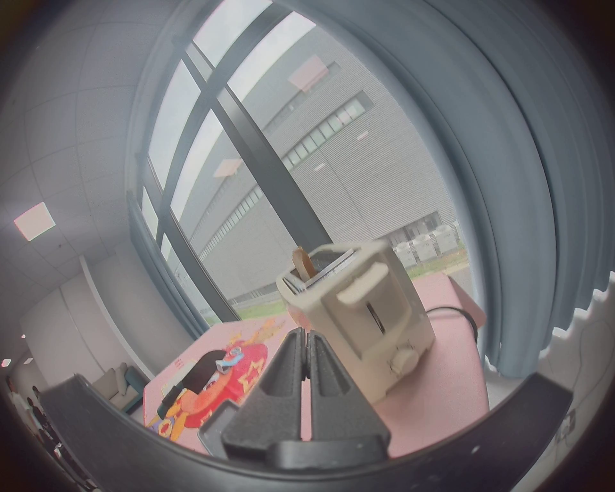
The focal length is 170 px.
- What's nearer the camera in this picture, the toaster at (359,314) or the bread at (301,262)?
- The toaster.
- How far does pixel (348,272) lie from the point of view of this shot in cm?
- ~15.1 centimetres.
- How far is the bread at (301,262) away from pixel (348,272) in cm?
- ~8.8 centimetres.
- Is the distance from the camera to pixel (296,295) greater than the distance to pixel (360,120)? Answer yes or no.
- No.
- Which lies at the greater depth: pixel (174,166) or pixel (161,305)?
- Pixel (161,305).
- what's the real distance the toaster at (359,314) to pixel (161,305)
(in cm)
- ~392.6 centimetres.
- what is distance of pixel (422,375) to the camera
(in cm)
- ~14.4 centimetres.
